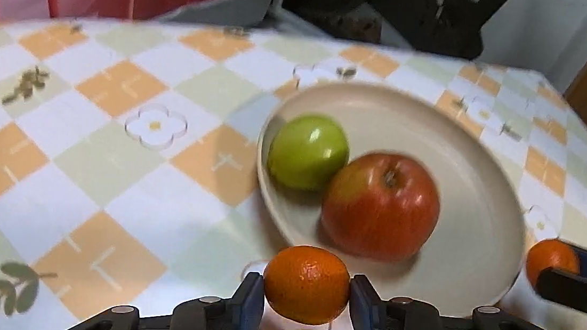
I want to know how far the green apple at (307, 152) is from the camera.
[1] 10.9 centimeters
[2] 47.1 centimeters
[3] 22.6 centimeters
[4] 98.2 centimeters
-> 3
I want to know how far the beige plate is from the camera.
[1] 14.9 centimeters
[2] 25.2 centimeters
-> 2
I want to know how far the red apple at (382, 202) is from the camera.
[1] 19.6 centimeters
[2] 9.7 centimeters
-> 1
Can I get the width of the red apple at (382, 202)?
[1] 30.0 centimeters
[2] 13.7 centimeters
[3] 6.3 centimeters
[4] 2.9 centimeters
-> 3
